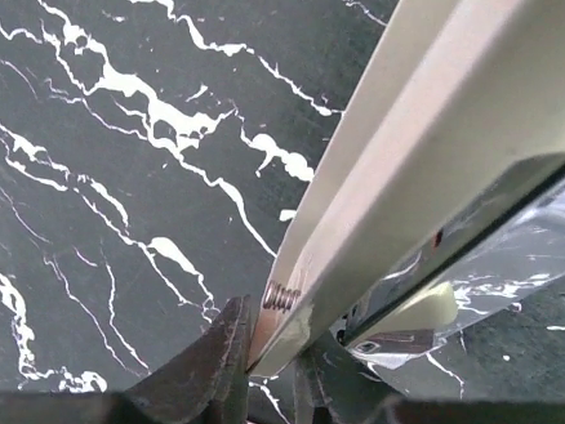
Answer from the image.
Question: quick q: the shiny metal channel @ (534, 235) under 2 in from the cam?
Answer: No

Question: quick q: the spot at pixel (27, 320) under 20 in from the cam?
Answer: Yes

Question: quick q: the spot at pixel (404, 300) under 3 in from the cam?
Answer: No

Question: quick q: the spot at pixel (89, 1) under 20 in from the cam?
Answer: Yes

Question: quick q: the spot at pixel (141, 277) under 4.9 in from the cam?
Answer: No

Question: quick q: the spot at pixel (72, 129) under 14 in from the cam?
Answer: Yes

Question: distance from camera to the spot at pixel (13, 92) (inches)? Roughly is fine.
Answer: 10

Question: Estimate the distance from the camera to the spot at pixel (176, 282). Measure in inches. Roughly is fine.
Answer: 9

